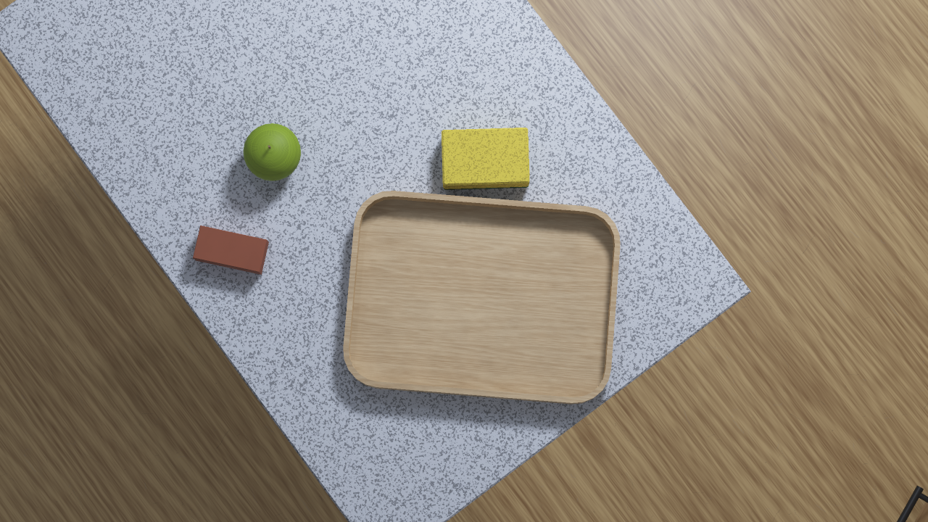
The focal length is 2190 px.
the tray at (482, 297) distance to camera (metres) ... 2.5
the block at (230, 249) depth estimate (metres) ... 2.5
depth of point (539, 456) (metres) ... 3.2
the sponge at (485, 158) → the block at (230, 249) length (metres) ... 0.3
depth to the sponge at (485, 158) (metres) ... 2.5
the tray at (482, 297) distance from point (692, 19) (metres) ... 0.9
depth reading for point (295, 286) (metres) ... 2.5
